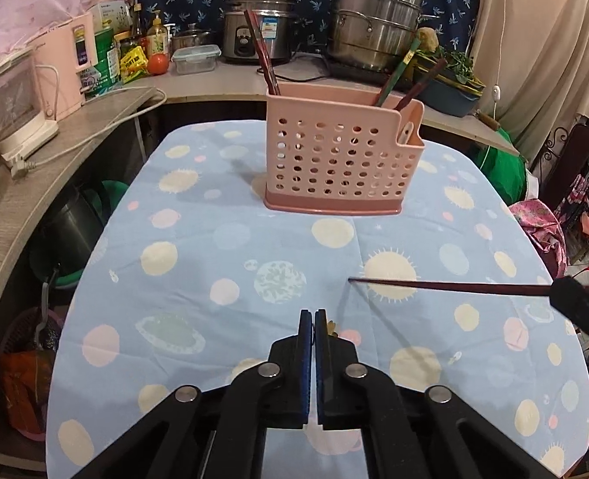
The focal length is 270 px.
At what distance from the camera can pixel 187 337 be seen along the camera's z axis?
8.51 inches

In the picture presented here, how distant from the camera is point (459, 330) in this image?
232 mm

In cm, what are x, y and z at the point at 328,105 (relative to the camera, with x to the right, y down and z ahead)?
(3.0, -12.7, 23.1)

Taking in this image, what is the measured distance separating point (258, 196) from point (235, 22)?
68.0 cm

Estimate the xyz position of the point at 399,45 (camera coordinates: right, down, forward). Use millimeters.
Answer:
(301, -585, 604)

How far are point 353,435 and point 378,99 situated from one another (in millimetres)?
338

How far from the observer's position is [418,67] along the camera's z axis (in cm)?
62.3

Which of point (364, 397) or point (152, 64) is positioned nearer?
point (364, 397)

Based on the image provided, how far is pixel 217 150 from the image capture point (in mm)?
426

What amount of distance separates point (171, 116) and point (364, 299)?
2.242 ft

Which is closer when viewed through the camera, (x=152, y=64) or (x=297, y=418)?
(x=297, y=418)

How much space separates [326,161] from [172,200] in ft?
0.685

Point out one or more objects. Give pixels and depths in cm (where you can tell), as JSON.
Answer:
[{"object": "steel steamer pot", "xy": [374, 29], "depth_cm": 55.6}, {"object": "gold flower spoon", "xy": [333, 327]}, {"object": "curved counter", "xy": [73, 138]}, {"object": "pink perforated utensil basket", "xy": [339, 158], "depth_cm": 27.8}, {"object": "rice cooker", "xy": [260, 29]}]

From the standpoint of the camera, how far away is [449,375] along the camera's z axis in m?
0.201

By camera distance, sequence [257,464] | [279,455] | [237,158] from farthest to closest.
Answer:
[237,158] → [279,455] → [257,464]

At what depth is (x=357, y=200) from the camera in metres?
0.326

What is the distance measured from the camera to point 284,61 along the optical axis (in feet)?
2.516

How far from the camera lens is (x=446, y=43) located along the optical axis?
738 mm
